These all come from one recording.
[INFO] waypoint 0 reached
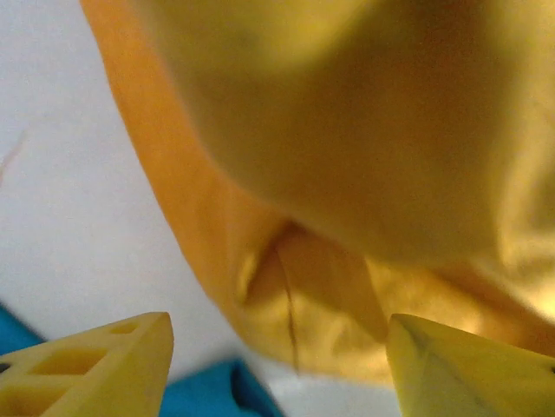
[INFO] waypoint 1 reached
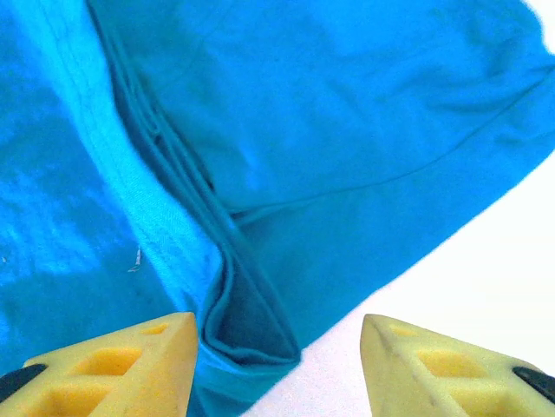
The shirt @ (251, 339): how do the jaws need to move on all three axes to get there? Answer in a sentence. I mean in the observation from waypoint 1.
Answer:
Head 1.1 centimeters left, 3.8 centimeters down and 3.1 centimeters forward.
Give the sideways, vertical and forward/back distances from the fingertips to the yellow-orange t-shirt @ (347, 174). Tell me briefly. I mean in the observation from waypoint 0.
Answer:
About 2.0 centimeters right, 3.5 centimeters up and 3.0 centimeters forward.
